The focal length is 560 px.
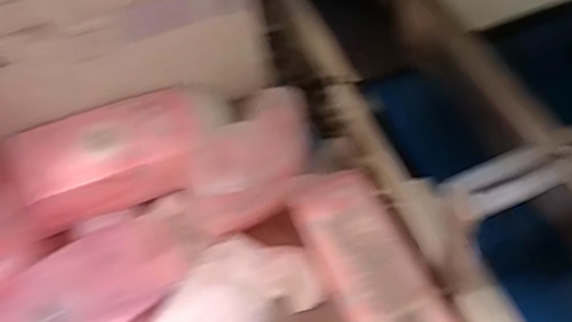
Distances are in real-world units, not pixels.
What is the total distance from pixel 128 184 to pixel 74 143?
0.284ft

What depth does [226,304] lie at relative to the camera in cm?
72.8

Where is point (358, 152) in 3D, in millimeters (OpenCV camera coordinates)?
(90, -11, 680)

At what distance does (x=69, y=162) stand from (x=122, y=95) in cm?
10.9

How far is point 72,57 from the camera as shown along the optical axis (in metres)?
0.777

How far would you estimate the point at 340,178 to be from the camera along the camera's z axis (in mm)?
670

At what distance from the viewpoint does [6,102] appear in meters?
0.761

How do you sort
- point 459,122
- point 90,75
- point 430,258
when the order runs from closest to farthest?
point 430,258, point 459,122, point 90,75

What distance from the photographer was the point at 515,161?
0.639m

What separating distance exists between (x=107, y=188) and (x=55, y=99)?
0.133m

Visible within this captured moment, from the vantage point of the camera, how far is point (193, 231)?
0.812 m

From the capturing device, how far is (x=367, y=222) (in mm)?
640

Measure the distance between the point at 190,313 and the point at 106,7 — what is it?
1.343ft

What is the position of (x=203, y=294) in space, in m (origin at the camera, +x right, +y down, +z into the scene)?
(-0.097, 0.162, 0.733)

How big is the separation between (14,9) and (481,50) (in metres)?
0.570

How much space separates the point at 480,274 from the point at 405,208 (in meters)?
0.113

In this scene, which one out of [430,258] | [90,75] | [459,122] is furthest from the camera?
[90,75]

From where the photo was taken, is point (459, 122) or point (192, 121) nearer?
point (459, 122)

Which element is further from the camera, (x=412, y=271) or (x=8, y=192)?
(x=8, y=192)

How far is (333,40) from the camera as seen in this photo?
0.799 meters

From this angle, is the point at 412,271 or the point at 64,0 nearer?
the point at 412,271

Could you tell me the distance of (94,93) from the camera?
2.608 ft

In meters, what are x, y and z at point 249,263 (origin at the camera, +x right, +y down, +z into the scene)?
(-0.042, 0.128, 0.745)
